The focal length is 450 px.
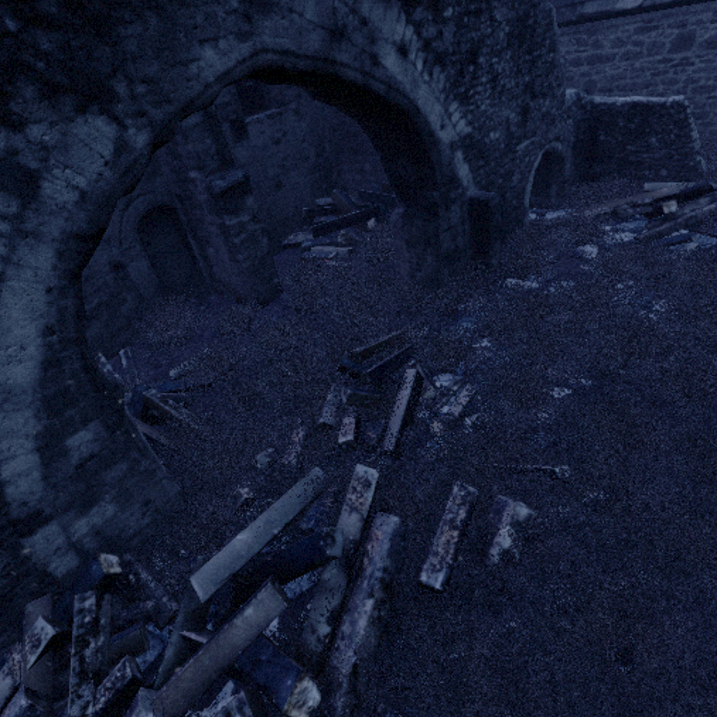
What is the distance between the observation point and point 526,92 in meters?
6.45

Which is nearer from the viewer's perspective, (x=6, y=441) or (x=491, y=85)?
(x=6, y=441)

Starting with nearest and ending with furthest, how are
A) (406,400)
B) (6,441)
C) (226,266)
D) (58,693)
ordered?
1. (6,441)
2. (58,693)
3. (406,400)
4. (226,266)

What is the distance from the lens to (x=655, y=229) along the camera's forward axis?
282 inches

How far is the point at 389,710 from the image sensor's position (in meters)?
3.00

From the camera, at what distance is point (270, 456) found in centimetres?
471

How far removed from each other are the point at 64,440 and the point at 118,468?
0.55 m

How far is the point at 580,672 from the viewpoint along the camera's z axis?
9.88 ft

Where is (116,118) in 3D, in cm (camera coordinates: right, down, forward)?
(-164, -163, 287)

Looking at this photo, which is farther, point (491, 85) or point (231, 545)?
point (491, 85)

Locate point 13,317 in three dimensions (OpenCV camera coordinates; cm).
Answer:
(-228, -27, 284)

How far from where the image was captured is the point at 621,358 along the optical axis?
5.04 m

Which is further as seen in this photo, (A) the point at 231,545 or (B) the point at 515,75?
(B) the point at 515,75

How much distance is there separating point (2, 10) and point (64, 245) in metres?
1.33

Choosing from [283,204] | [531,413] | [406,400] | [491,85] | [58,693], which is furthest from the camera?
[283,204]

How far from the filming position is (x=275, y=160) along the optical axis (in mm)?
8899

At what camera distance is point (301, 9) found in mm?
3537

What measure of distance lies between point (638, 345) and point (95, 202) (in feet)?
17.1

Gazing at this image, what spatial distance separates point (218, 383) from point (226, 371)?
365 millimetres

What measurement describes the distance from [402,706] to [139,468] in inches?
106

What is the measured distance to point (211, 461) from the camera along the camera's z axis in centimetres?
470

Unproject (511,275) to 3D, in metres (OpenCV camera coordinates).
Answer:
(2.34, -1.32, 7.11)

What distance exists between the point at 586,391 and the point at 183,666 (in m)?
4.53
